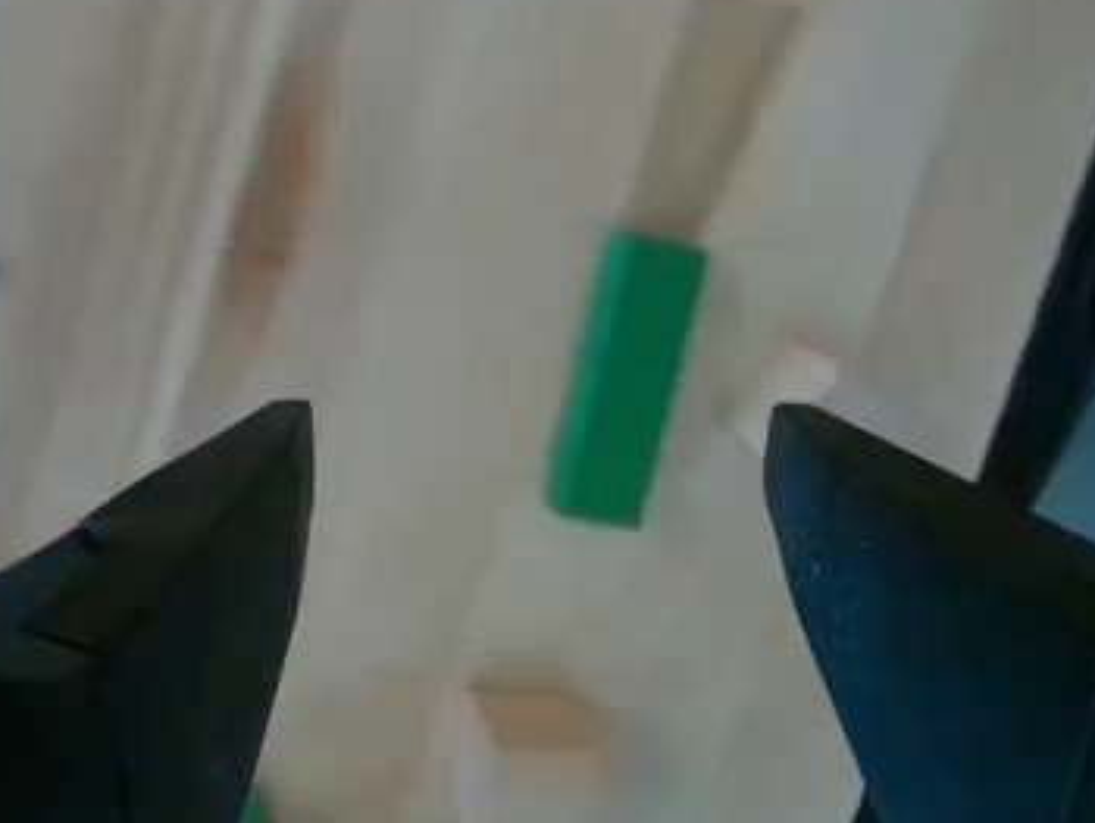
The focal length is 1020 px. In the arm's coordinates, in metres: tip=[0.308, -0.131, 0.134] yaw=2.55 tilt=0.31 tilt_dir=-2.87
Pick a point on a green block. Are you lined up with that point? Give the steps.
Green block: at (636, 317)
Spot straight below the gripper: (387, 291)
Error right in the picture ≈ 0.063 m
Error up in the picture ≈ -0.008 m
Picture right, in the arm's axes = (cos(yaw), sin(yaw)) = (cos(2.55), sin(2.55)) = (-0.830, 0.558)
Picture up, in the arm's axes = (-sin(yaw), cos(yaw)) = (-0.558, -0.830)
Move = error right × picture right + error up × picture up = 0.063 × (-0.830, 0.558) + (-0.008) × (-0.558, -0.830) = (-0.048, 0.042) m
Target = tip + move = (0.308, -0.131) + (-0.048, 0.042) = (0.260, -0.089) m
Length of the move = √((-0.048)² + 0.042²) = 0.064 m
Lined up (within 0.02 m)? 0.064 ≥ 0.02, so no
